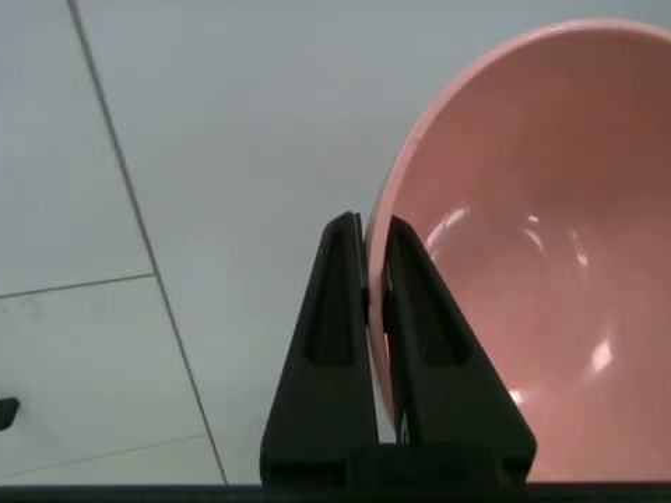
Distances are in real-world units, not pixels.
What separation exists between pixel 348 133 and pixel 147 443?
33.5 centimetres

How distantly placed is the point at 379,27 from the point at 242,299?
19.9cm

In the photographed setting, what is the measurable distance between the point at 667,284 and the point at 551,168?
0.189ft

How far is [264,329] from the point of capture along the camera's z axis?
356 mm

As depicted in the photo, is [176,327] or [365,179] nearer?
[365,179]

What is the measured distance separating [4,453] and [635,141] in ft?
1.609

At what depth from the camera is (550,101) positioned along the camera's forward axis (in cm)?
13.3

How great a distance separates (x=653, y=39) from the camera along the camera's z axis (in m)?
0.111

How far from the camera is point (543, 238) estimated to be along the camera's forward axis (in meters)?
0.165

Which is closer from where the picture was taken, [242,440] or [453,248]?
[453,248]

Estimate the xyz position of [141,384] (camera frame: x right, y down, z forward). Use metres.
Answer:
(-0.154, 0.106, 0.365)

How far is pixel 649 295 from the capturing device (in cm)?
15.9

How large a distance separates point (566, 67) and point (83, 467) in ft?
1.589

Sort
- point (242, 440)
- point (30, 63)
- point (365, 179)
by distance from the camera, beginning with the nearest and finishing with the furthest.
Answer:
1. point (30, 63)
2. point (365, 179)
3. point (242, 440)

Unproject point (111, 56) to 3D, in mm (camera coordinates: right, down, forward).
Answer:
(-107, -93, 220)

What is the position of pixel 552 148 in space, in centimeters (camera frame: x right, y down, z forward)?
(7.0, -3.3, 14.7)

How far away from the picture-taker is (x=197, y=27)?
0.220 m

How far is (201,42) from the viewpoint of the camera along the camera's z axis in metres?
0.224

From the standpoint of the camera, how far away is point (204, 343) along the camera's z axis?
13.81 inches

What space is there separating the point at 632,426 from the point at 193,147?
0.237 meters

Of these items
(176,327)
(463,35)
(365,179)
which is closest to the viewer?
(463,35)

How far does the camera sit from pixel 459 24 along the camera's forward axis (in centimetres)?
24.6

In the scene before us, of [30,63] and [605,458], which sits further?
[30,63]
